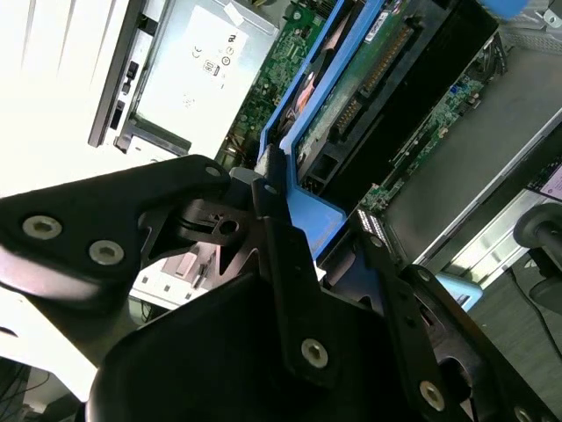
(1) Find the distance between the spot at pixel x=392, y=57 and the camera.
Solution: ~0.117 m
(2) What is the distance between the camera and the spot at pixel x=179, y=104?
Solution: ~0.289 m
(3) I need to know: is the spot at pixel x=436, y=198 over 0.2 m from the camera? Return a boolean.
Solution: true
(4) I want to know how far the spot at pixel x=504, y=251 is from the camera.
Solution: ~0.574 m
